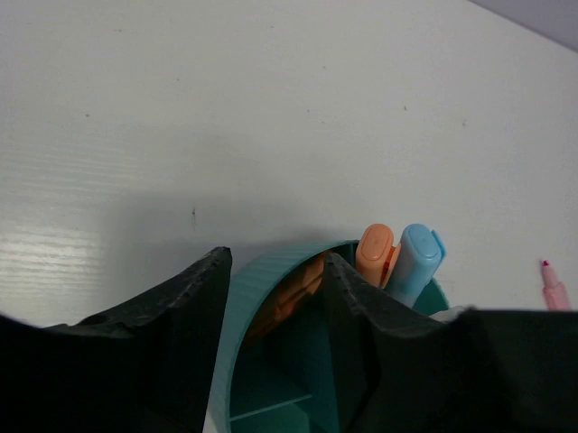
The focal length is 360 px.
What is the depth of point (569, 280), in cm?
43.4
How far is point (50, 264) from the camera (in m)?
0.21
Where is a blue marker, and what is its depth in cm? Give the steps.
Location: (422, 252)
Edge pixels: (399, 256), (431, 275)
Size in the image = √((431 - 399)² + (275 - 256)²) = 37 px
Physical size ≈ 1.9 cm
Distance = focal length · physical size / size in the image = 360 · 1.9 / 37 = 18.5 cm
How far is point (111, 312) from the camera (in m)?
0.08
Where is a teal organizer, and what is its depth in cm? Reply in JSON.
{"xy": [272, 387], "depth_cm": 18.4}
